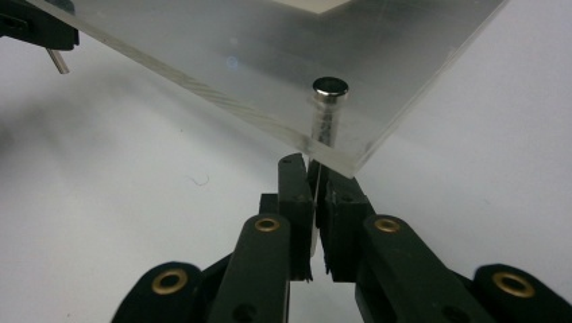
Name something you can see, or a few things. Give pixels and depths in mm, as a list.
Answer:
- matching standoff (331, 90): 73 mm

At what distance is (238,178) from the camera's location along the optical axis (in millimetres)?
169

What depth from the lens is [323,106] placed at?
7.4 centimetres

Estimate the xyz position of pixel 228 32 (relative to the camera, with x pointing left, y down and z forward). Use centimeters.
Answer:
(4.0, -9.0, 20.4)

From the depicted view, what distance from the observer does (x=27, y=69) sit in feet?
1.085

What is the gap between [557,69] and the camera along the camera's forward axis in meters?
0.166

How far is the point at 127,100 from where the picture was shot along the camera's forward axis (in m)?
0.246

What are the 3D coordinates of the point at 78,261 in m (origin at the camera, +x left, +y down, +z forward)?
(0.112, 0.055, 0.158)

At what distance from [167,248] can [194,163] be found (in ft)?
0.180

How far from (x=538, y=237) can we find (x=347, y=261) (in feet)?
0.318

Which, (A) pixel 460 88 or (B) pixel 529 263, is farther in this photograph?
(A) pixel 460 88

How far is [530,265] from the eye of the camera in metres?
0.112

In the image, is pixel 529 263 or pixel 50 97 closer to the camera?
pixel 529 263

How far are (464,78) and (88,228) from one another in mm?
242

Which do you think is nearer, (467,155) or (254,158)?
(467,155)

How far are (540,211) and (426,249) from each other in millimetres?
99

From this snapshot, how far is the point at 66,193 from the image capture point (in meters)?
0.193

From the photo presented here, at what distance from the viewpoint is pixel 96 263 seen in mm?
155
